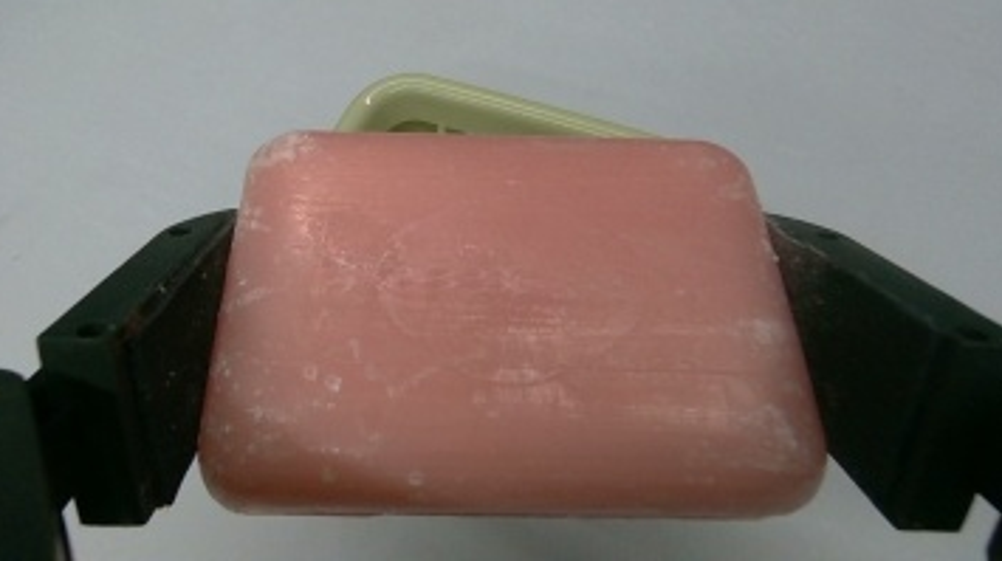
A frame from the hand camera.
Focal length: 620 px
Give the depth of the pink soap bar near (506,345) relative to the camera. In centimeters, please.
Around 7.3cm.
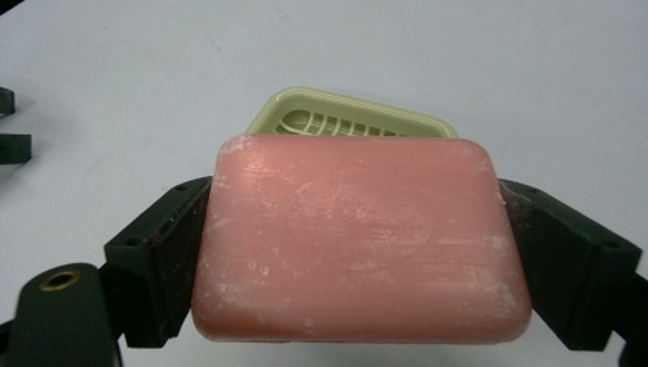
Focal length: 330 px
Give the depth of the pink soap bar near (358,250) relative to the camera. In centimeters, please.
Around 7.3cm.
